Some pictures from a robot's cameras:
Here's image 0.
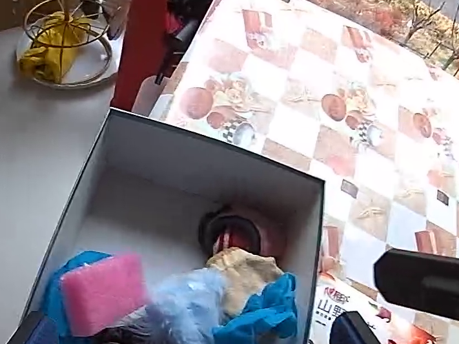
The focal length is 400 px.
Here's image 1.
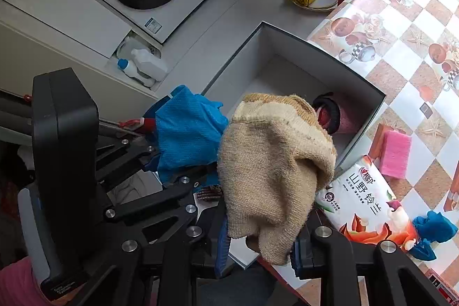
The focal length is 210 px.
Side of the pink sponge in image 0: left.
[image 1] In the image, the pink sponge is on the right.
